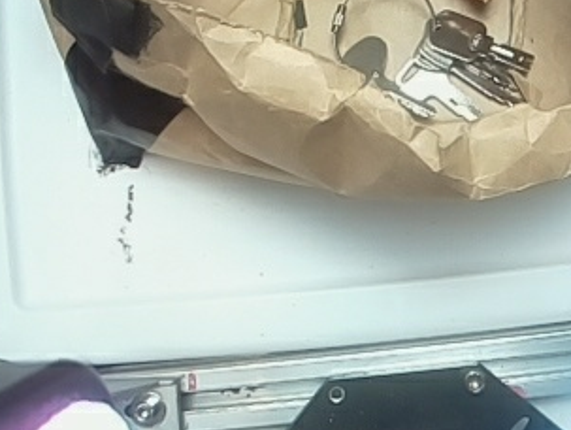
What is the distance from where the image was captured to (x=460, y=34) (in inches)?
11.15

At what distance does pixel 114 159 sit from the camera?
0.308 m

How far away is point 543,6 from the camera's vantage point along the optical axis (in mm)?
278

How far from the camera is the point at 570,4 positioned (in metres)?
0.275

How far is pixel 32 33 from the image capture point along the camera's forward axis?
0.315 meters

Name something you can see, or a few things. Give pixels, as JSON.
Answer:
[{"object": "white lid", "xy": [328, 266]}]

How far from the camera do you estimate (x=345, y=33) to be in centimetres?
29.2
